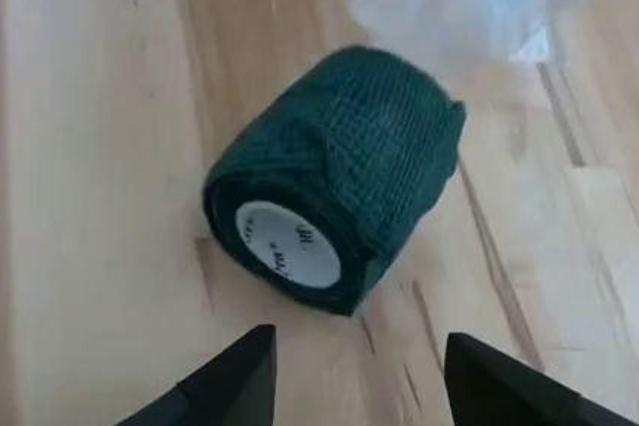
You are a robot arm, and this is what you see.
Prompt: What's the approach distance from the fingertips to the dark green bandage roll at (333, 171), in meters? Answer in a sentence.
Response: In the pointing direction, the distance still to close between the jaws and the dark green bandage roll at (333, 171) is 0.006 m.

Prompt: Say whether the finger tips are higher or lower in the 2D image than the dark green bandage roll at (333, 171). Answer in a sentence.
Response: The finger tips are lower in the 2D image.

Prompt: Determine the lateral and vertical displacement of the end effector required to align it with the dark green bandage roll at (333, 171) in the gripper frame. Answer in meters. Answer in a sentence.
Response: The sideways and vertical offset from the gripper's axis to the dark green bandage roll at (333, 171) is 0.008 m to the left and 0.038 m up.

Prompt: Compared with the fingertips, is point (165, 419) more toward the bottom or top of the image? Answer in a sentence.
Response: Point (165, 419) is nearer the bottom of the image than the fingertips.

